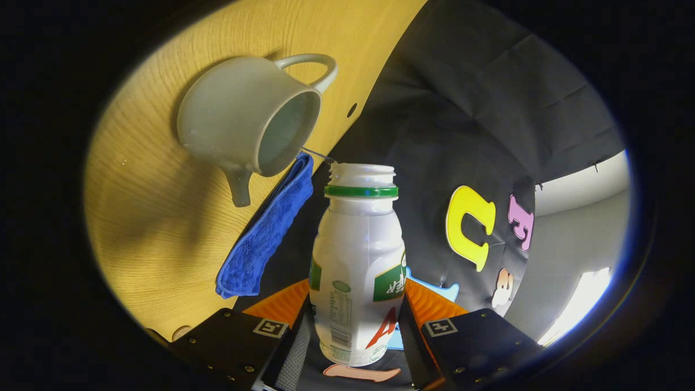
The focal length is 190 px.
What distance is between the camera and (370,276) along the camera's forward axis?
75 mm

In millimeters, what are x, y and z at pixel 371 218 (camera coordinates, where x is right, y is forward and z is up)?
(11, 82, -12)

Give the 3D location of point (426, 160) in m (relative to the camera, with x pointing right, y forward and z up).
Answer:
(0.279, 0.595, 0.144)

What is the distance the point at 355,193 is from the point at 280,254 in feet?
1.46

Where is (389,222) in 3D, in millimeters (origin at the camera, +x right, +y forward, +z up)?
(20, 84, -14)

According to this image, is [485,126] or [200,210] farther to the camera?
[485,126]

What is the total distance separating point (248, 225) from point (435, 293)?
31.4 centimetres

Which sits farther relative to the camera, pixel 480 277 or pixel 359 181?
pixel 480 277

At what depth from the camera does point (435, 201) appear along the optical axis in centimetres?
59.1

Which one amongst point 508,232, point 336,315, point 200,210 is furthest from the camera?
point 508,232

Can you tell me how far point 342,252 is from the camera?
79mm

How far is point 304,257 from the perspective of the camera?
44.9 centimetres

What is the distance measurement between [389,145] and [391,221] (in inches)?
21.91

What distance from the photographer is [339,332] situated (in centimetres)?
8.2

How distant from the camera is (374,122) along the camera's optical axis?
578 millimetres

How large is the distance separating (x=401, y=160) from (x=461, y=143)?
277 millimetres

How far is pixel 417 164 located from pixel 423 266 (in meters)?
0.39

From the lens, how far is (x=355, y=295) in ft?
0.24

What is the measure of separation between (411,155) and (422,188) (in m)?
0.14

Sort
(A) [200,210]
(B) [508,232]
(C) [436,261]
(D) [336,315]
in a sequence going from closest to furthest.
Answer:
(D) [336,315], (A) [200,210], (C) [436,261], (B) [508,232]

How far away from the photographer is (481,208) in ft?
1.91

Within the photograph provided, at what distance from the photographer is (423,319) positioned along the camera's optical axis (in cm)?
6.8
